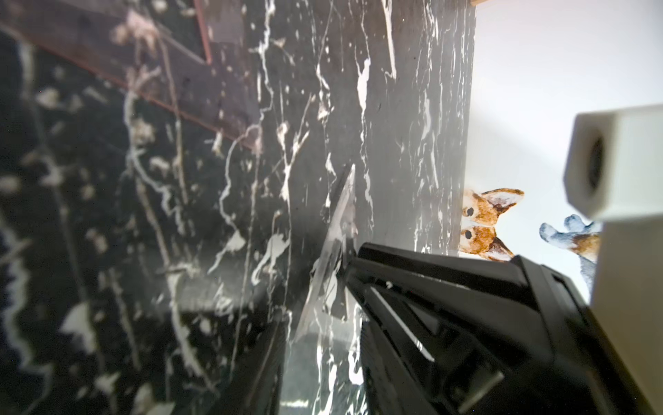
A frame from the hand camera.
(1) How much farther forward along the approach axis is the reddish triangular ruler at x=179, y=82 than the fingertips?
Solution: 6 millimetres
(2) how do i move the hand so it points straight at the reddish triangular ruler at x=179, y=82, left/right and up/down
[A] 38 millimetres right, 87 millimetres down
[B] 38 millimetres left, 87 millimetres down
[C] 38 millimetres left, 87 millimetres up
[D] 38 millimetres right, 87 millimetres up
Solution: C
